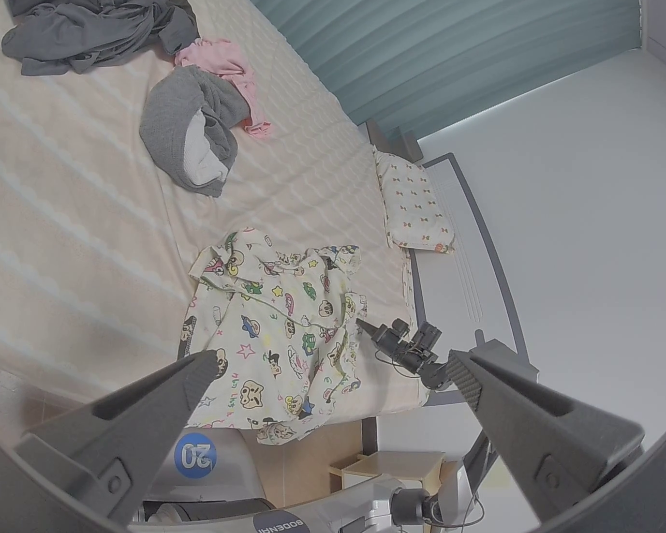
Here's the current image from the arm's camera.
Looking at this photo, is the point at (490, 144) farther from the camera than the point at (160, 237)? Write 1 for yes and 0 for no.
1
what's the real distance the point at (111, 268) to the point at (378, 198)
1161 mm
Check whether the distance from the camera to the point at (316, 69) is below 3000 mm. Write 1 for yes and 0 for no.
1
